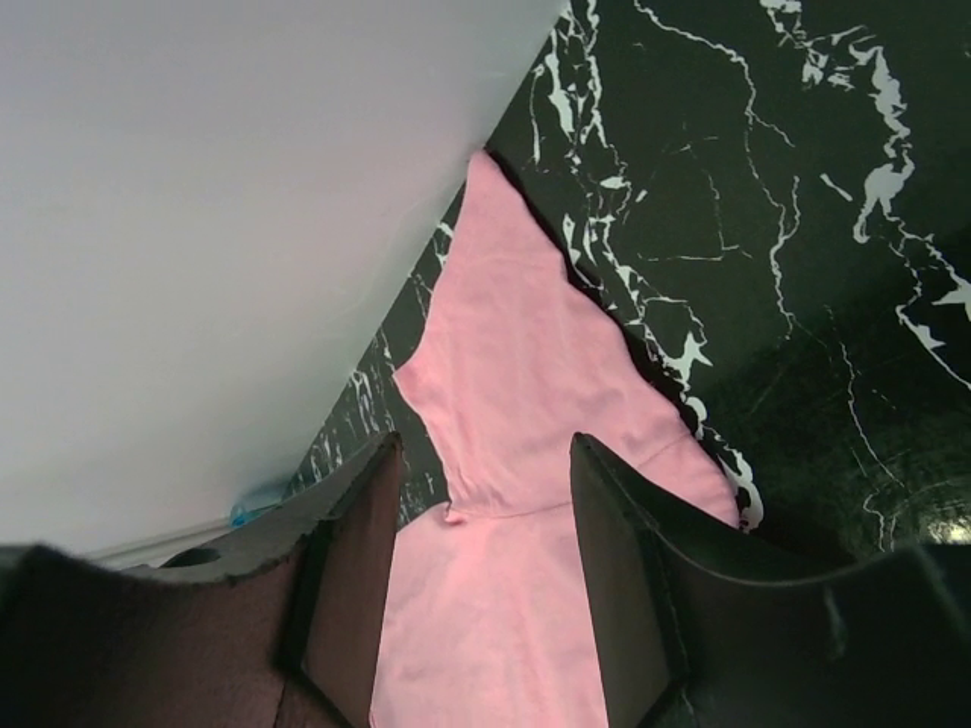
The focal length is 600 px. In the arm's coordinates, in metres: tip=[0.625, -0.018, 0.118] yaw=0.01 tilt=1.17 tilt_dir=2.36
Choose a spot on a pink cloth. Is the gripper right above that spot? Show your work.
Pink cloth: pixel (521, 364)
Spot straight below the gripper: (741, 401)
Gap right in the picture ≈ -0.127 m
Gap up in the picture ≈ -0.003 m
Picture right, in the arm's axes = (cos(yaw), sin(yaw)) = (cos(0.01), sin(0.01)) = (1.000, 0.010)
Picture up, in the arm's axes = (-sin(yaw), cos(yaw)) = (-0.010, 1.000)
Move = gap right * picture right + gap up * picture up = -0.127 * (1.000, 0.010) + (-0.003) * (-0.010, 1.000) = (-0.127, -0.004) m
New position = tip + move = (0.625, -0.018) + (-0.127, -0.004) = (0.498, -0.022) m
Length of the move = sqrt((-0.127)^2 + (-0.004)^2) = 0.127 m
Lined up (within 0.02 m)? 0.127 >= 0.02, so no
